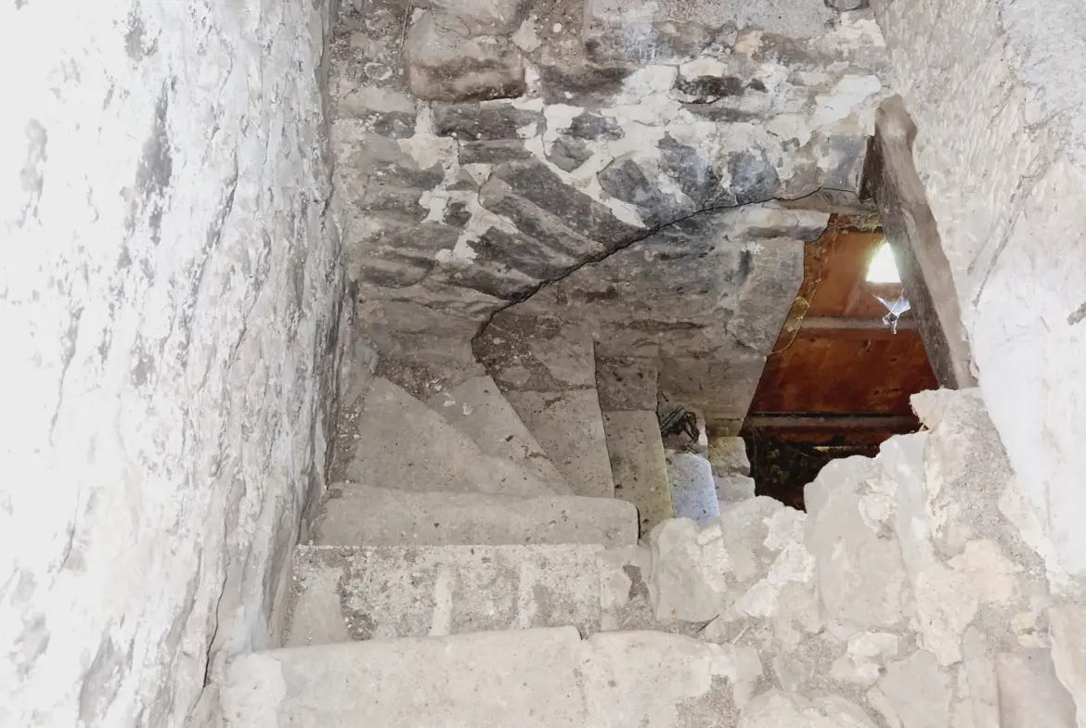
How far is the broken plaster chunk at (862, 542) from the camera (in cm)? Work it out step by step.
Edges: (831, 461), (876, 628)
True size ~ 30.6 cm
Apparent size = sqrt((876 - 831)**2 + (628 - 461)**2) = 173 px
Focal length ~ 790 px
Depth = focal length * true size / apparent size = 790 * 30.6 / 173 = 139.7 cm
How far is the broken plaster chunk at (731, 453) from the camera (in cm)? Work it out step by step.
Edges: (708, 458), (748, 458)
True size ~ 21.6 cm
Apparent size = 748 - 708 = 40 px
Depth = focal length * true size / apparent size = 790 * 21.6 / 40 = 426.6 cm
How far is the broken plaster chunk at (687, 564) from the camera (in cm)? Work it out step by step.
Edges: (687, 518), (687, 623)
True size ~ 22.0 cm
Apparent size = 623 - 518 = 105 px
Depth = focal length * true size / apparent size = 790 * 22.0 / 105 = 165.5 cm
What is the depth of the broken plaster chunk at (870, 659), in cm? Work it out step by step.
Edges: (883, 631), (847, 683)
True size ~ 11.0 cm
Apparent size = sqrt((883 - 847)**2 + (683 - 631)**2) = 63 px
Depth = focal length * true size / apparent size = 790 * 11.0 / 63 = 137.9 cm
